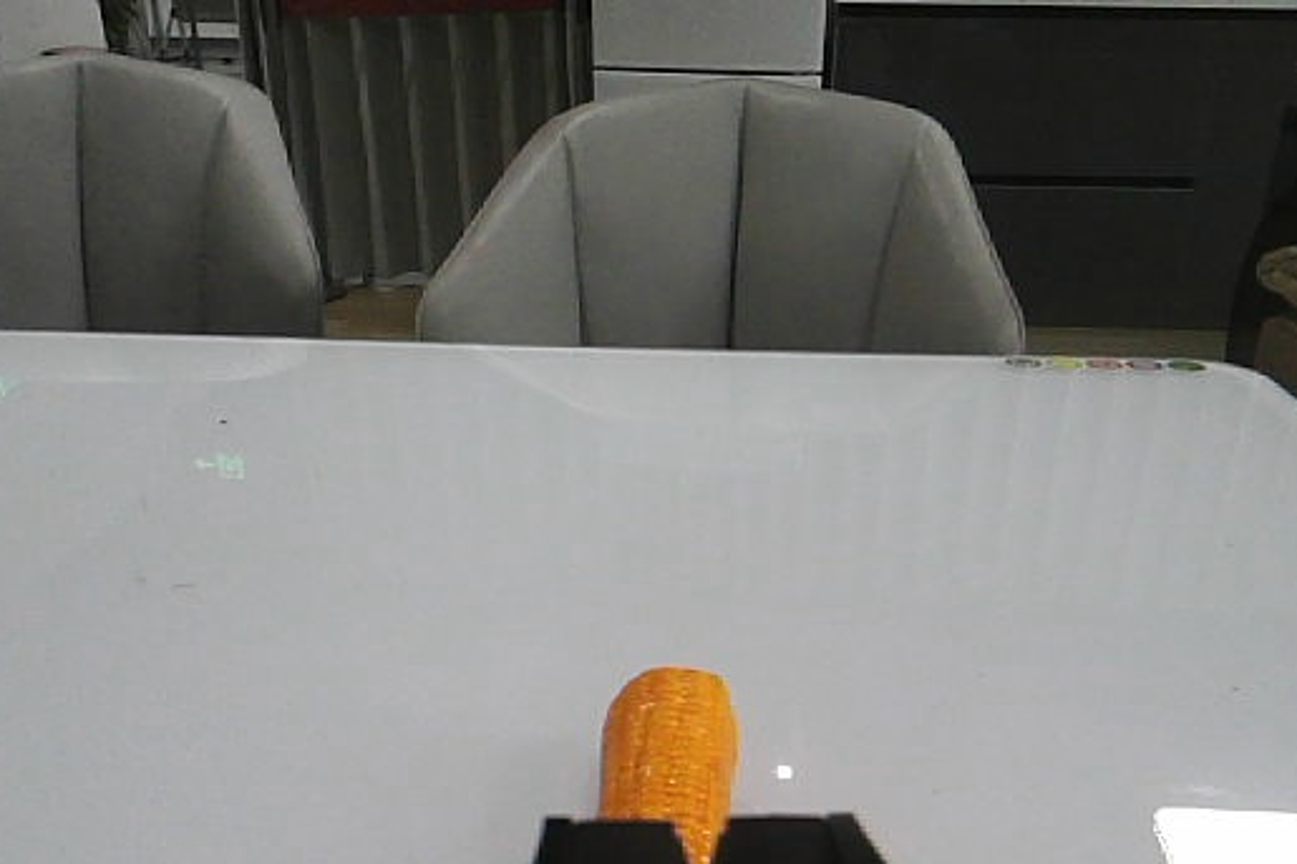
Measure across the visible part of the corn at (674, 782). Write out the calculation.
Real size ≈ 3.9 cm
Edges: (602, 772), (731, 790)
Size in the image = sqrt((731 - 602)^2 + (790 - 772)^2) = 130 px
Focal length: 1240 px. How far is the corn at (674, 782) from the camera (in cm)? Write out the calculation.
Depth = focal length * real size / size in the image = 1240 * 3.9 / 130 = 37.2 cm
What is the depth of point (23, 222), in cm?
115.6
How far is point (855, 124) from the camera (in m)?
1.00
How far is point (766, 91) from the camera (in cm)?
104.6
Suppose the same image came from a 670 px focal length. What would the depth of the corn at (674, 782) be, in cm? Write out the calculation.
Depth = focal length * real size / size in the image = 670 * 3.9 / 130 = 20.1 cm
